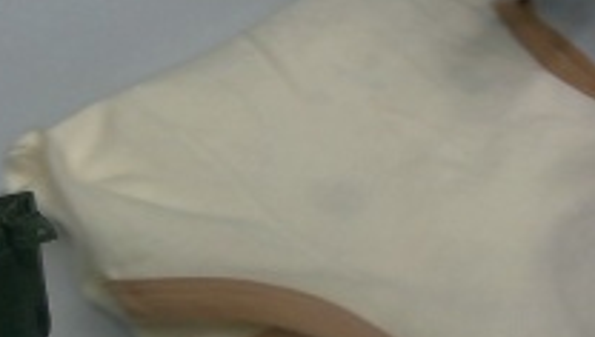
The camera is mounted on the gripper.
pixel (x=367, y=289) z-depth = 20.6 centimetres
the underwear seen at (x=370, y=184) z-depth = 24.2 centimetres
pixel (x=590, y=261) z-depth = 23.0 centimetres
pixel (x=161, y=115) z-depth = 25.1 centimetres
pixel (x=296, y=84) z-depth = 27.9 centimetres
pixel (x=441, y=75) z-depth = 30.1 centimetres
